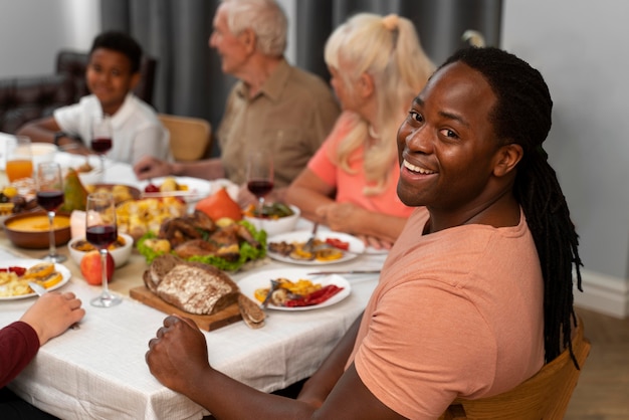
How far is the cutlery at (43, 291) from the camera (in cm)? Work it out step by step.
Edges: (30, 281), (76, 327)
Actual size ≈ 14.6 cm
Apparent size = sqrt((76 - 30)^2 + (327 - 281)^2) = 65 px
Focal length ≈ 790 px
Distance = focal length * actual size / apparent size = 790 * 14.6 / 65 = 177.4 cm
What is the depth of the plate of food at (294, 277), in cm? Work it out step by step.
Edges: (239, 288), (351, 288)
Actual size ≈ 26.0 cm
Apparent size = 351 - 239 = 112 px
Distance = focal length * actual size / apparent size = 790 * 26.0 / 112 = 183.4 cm
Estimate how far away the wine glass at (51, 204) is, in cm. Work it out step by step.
Edges: (49, 161), (51, 261)
Actual size ≈ 26.2 cm
Apparent size = sqrt((51 - 49)^2 + (261 - 161)^2) = 100 px
Distance = focal length * actual size / apparent size = 790 * 26.2 / 100 = 207.0 cm
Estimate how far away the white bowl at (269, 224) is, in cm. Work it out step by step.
Edges: (250, 222), (299, 210)
Actual size ≈ 14.9 cm
Apparent size = sqrt((299 - 250)^2 + (222 - 210)^2) = 50 px
Distance = focal length * actual size / apparent size = 790 * 14.9 / 50 = 235.4 cm
